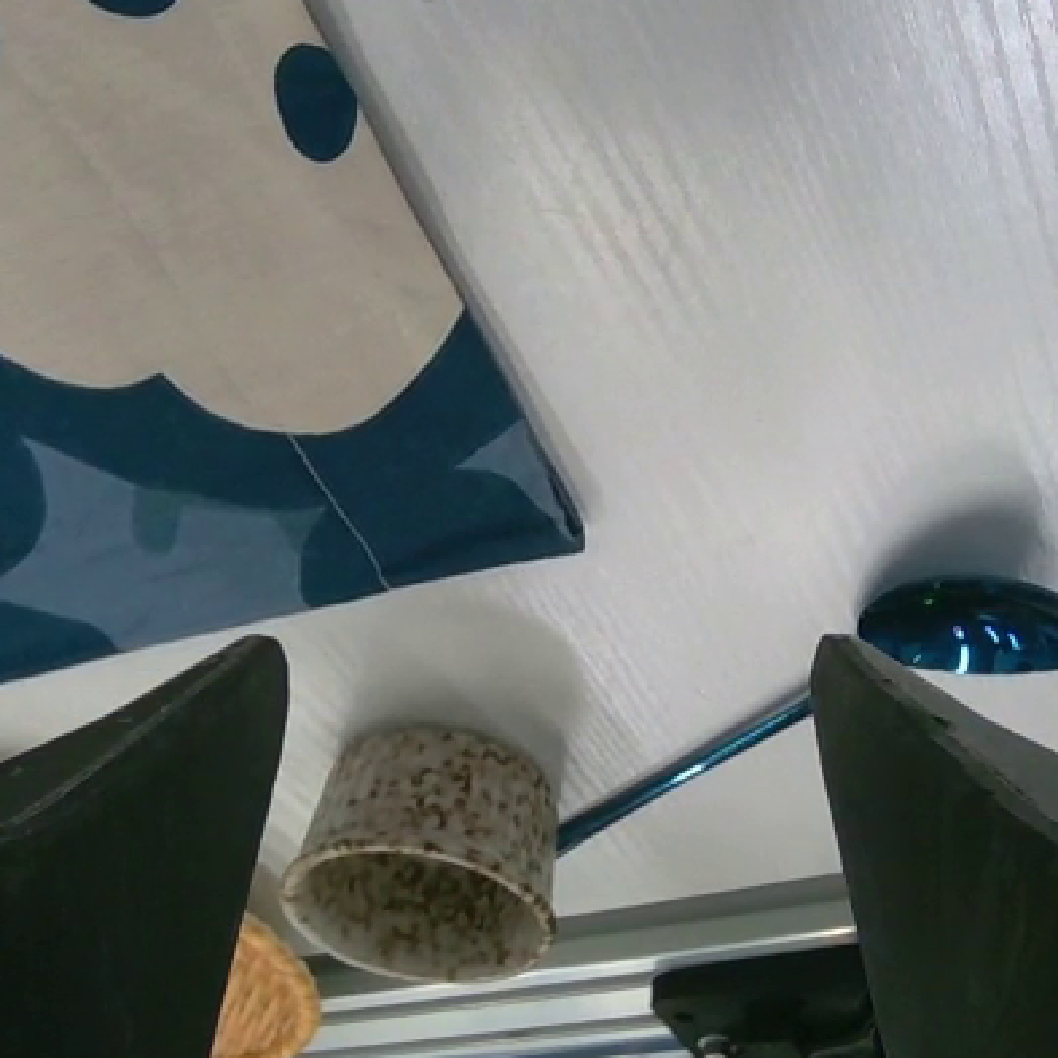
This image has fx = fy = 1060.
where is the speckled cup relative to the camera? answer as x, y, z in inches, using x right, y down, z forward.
-1.8, 4.3, 12.2

